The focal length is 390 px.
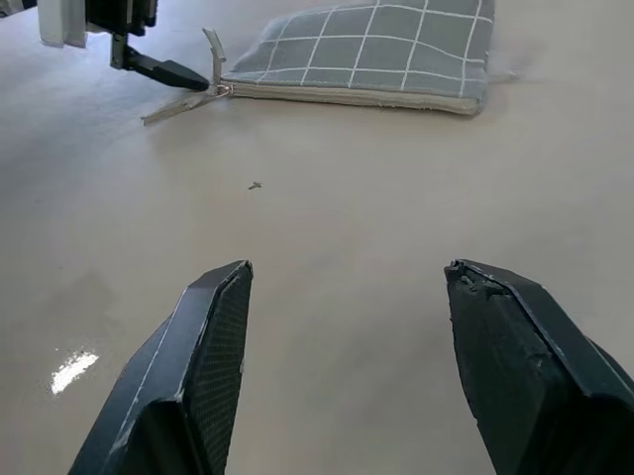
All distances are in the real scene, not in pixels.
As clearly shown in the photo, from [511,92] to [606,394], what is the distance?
22.1 centimetres

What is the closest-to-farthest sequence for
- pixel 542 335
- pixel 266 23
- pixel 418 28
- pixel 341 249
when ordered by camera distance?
pixel 542 335, pixel 341 249, pixel 418 28, pixel 266 23

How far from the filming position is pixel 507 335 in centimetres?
6.8

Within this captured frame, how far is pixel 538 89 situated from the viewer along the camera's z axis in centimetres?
23.0

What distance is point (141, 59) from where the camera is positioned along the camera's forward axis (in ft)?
0.96

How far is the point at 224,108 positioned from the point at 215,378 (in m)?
0.26

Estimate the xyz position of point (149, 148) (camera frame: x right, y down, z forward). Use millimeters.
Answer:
(-114, -61, 272)

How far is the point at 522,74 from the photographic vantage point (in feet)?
0.80

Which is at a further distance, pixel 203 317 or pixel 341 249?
pixel 341 249

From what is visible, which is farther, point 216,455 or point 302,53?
point 302,53

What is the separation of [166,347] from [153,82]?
32.9 centimetres

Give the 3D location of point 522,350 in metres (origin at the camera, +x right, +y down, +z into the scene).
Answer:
(0.034, 0.019, 0.064)

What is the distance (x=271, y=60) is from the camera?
11.75 inches

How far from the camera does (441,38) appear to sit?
256 millimetres

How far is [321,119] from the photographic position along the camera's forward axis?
25.4 centimetres

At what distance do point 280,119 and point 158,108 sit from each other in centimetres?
11.0

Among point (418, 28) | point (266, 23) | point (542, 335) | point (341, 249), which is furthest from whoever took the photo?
point (266, 23)

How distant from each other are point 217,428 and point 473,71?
25.3cm

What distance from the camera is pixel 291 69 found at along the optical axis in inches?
11.23

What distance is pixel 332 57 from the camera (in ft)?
0.91

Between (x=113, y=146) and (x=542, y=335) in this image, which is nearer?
(x=542, y=335)

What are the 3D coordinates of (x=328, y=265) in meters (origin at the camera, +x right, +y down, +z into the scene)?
(0.007, 0.013, 0.172)

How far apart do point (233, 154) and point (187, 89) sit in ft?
0.35
